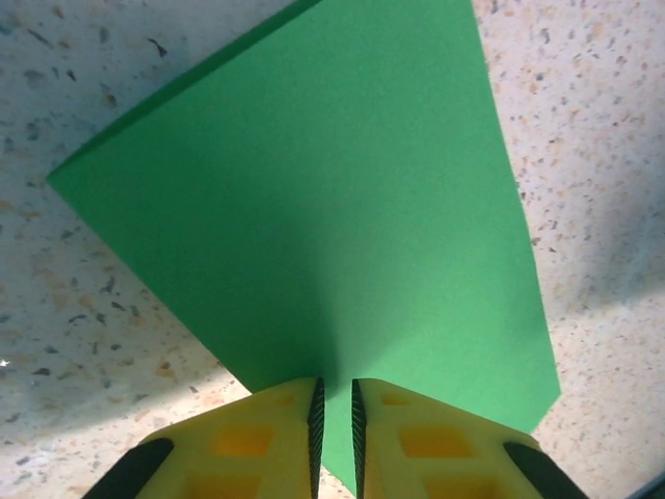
How far off is pixel <158, 270> from pixel <225, 321>, in mm?
18
How far off is pixel <304, 414> from pixel <342, 177>, in mm?
50
How far off is pixel <513, 149> from pixel <237, 45>, in mm?
86
Guess how far pixel <102, 444> is from the lens. Measure in mm.
91
depth from camera for pixel <158, 270>
Measure in mm.
77
